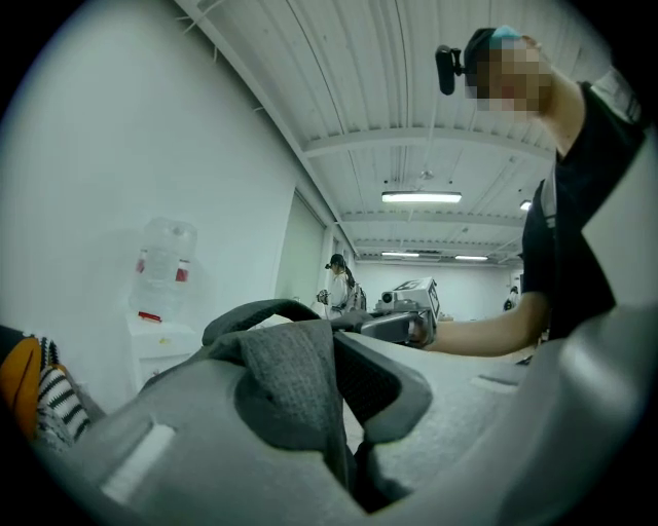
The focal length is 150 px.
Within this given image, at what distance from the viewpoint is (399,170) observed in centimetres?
194.9

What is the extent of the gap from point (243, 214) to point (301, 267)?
1454 mm

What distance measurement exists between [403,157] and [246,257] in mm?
2216

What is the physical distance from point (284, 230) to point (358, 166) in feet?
4.632

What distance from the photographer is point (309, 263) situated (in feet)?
9.123

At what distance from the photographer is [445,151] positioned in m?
1.438

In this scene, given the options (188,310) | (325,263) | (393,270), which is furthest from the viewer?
(393,270)

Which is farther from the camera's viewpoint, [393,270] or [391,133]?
[393,270]

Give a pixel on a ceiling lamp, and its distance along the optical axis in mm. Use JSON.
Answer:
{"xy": [421, 196], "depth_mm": 1927}

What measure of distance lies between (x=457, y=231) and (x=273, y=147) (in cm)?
430.4

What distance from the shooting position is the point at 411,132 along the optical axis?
124.4 cm

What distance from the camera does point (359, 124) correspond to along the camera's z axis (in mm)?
1389

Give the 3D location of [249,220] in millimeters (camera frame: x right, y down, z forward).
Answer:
(-693, -344, 1255)

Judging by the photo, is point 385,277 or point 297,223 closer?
point 297,223

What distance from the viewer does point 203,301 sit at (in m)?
0.862

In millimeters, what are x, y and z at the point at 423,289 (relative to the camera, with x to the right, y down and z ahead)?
(142, 45, 209)

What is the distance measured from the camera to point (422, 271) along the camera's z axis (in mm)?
4633

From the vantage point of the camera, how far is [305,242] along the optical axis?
263.1 cm
